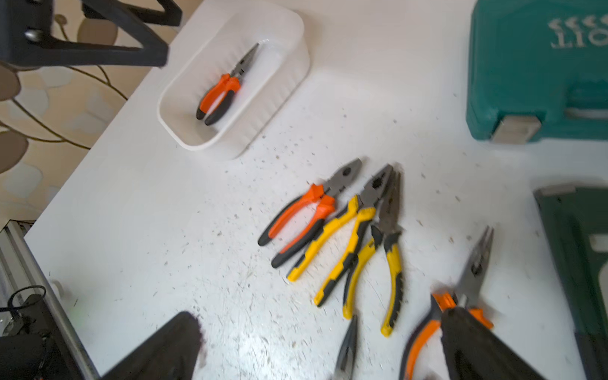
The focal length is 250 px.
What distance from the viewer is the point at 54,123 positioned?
1.787ft

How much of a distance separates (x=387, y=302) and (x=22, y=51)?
324mm

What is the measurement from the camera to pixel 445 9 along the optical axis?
1.140 ft

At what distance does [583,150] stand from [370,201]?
0.716 feet

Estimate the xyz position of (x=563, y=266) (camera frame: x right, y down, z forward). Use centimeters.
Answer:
(22.6, 6.2, 20.8)

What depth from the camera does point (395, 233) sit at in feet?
0.886

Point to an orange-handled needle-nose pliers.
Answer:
(473,271)

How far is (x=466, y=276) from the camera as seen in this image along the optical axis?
0.752 feet

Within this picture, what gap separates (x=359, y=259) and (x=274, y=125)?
228 millimetres

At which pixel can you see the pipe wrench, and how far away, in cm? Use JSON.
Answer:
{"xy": [568, 259], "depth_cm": 20.8}

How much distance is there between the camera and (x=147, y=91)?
0.542 m

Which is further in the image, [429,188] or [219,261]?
[219,261]

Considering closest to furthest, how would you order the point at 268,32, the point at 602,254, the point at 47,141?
the point at 602,254, the point at 268,32, the point at 47,141

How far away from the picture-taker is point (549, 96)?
0.714 feet

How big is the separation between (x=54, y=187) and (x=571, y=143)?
906 millimetres

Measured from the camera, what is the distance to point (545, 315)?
0.213 metres

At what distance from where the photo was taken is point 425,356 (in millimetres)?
236

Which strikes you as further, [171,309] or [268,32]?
[268,32]

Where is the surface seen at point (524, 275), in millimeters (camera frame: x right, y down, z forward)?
(207, 75, 227)
